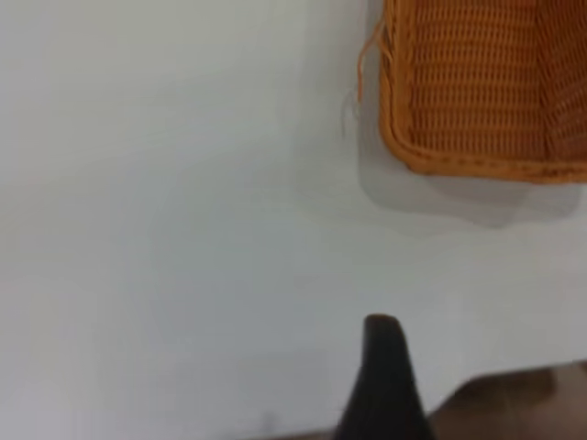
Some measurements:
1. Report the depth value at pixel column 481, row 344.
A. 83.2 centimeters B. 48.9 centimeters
B.
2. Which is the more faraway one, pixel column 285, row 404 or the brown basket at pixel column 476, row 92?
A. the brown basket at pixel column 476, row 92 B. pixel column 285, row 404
A.
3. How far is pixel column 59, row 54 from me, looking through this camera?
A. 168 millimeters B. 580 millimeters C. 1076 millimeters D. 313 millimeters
B.
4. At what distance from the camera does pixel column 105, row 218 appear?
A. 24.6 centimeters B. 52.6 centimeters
B.
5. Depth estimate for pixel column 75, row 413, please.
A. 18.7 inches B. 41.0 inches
A.
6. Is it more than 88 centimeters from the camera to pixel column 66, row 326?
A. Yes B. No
B.
